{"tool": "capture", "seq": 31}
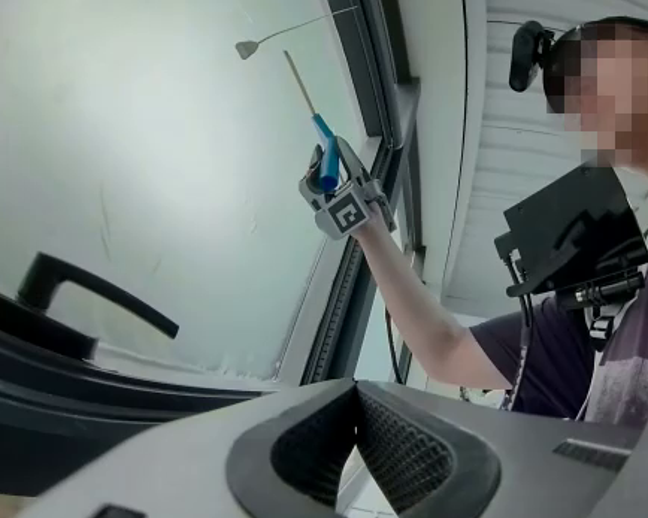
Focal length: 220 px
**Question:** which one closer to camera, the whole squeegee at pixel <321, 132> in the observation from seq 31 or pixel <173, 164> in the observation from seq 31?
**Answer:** pixel <173, 164> in the observation from seq 31

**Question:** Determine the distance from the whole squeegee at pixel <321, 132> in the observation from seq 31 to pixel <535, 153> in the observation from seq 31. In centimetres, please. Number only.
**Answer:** 187.9

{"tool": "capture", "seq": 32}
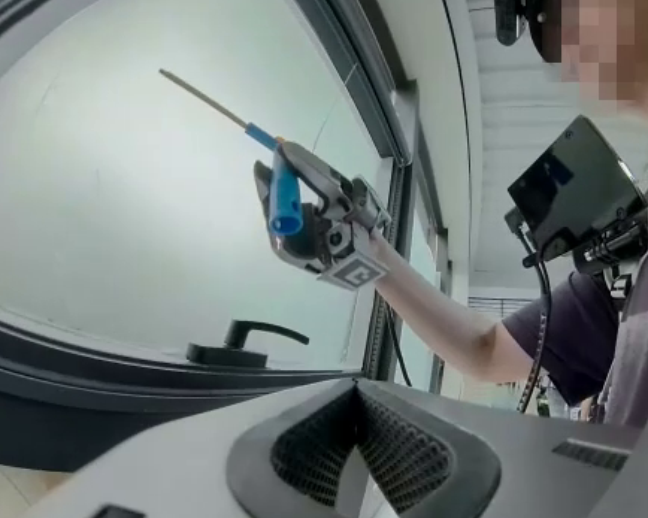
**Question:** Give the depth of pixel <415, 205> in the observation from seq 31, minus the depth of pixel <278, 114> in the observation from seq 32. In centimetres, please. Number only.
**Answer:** 141.3

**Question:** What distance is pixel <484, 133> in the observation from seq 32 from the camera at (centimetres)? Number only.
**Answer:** 142.6

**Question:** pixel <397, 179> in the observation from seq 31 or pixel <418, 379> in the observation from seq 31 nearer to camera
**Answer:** pixel <397, 179> in the observation from seq 31

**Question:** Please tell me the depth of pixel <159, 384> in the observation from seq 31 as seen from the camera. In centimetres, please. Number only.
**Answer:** 17.1

